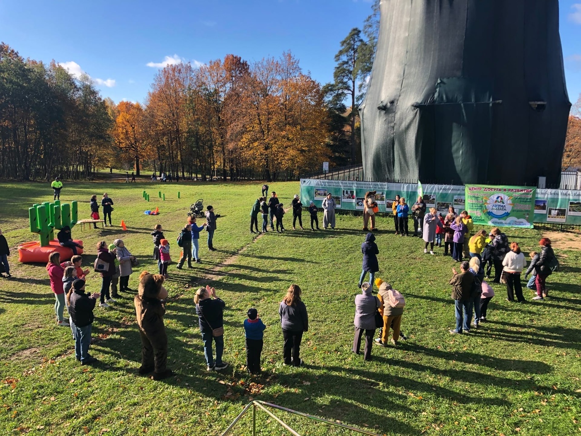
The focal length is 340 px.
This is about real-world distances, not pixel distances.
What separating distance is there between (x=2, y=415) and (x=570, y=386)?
9087 mm

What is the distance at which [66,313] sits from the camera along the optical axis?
883cm

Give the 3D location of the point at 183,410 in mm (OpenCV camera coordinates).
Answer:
(-1668, 2986, 5336)

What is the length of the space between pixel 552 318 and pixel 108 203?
62.6 feet

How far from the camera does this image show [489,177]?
19.2m

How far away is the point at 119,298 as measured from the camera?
9.45m

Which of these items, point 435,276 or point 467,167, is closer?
point 435,276

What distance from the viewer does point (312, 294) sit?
9727 mm

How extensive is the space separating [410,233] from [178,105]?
4451 cm

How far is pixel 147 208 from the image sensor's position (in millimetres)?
23969

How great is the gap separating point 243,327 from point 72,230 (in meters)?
14.6

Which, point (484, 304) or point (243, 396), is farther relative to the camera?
point (484, 304)

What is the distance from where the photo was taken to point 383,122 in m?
21.9

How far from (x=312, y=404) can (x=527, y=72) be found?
2162 cm

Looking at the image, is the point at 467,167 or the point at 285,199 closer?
the point at 467,167

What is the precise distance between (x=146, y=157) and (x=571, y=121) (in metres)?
69.1

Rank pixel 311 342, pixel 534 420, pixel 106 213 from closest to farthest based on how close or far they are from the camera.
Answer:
pixel 534 420 < pixel 311 342 < pixel 106 213

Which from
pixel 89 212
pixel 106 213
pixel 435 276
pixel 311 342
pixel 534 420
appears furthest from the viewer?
pixel 89 212

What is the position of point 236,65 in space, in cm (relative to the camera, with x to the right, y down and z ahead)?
(-819, -2305, 5184)

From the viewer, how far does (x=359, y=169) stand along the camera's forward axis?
27.7 meters

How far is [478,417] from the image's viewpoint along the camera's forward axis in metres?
5.18

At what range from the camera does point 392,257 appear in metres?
13.0

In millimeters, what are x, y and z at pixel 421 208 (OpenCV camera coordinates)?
(6049, -451, 15867)
